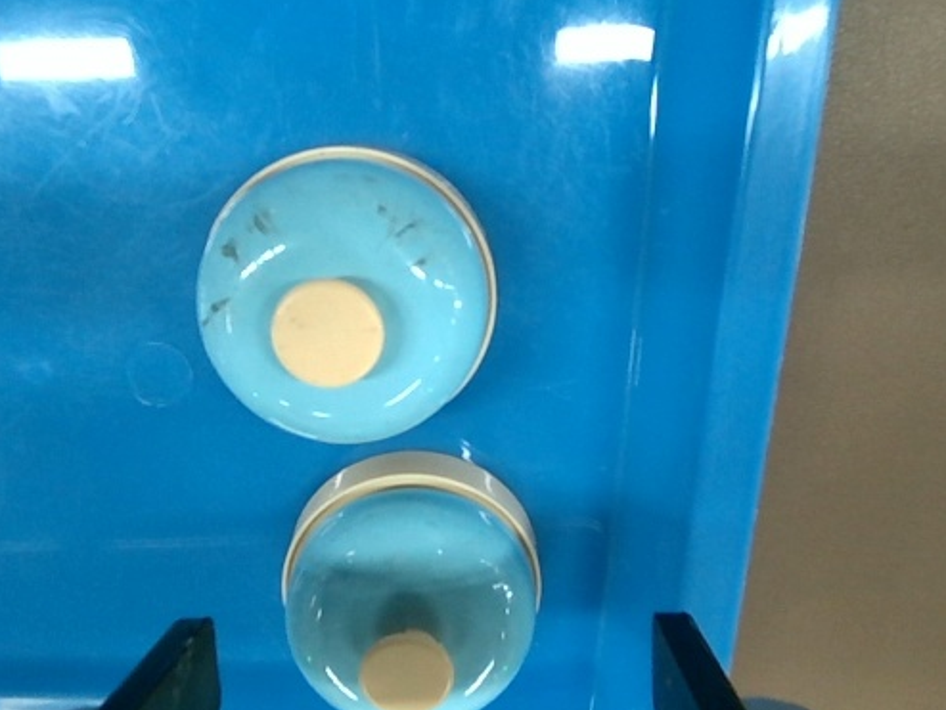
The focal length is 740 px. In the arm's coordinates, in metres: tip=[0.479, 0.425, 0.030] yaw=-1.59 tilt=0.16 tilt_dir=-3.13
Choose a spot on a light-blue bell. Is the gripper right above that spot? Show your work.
Light-blue bell: at (412, 596)
Going straight down, the gripper lands at: (434, 628)
Error right in the image ≈ -0.003 m
Error up in the image ≈ 0.013 m
Image right, in the arm's axes = (cos(yaw), sin(yaw)) = (cos(-1.59), sin(-1.59)) = (-0.019, -1.000)
Image up, in the arm's axes = (-sin(yaw), cos(yaw)) = (1.000, -0.019)
Move = error right * image right + error up * image up = -0.003 * (-0.019, -1.000) + 0.013 * (1.000, -0.019) = (0.013, 0.003) m
New position = tip + move = (0.479, 0.425) + (0.013, 0.003) = (0.492, 0.428) m
Length of the move = sqrt(0.013^2 + 0.003^2) = 0.013 m
Lined up (within 0.02 m)? 0.013 < 0.02, so yes
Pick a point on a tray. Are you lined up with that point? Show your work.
Tray: at (786, 184)
Going straight down, the gripper lands at: (434, 628)
Error right in the image ≈ 0.069 m
Error up in the image ≈ 0.095 m
Image right, in the arm's axes = (cos(yaw), sin(yaw)) = (cos(-1.59), sin(-1.59)) = (-0.019, -1.000)
Image up, in the arm's axes = (-sin(yaw), cos(yaw)) = (1.000, -0.019)
Move = error right * image right + error up * image up = 0.069 * (-0.019, -1.000) + 0.095 * (1.000, -0.019) = (0.094, -0.071) m
New position = tip + move = (0.479, 0.425) + (0.094, -0.071) = (0.573, 0.354) m
Length of the move = sqrt(0.094^2 + (-0.071)^2) = 0.118 m
Lined up (within 0.02 m)? 0.118 >= 0.02, so no
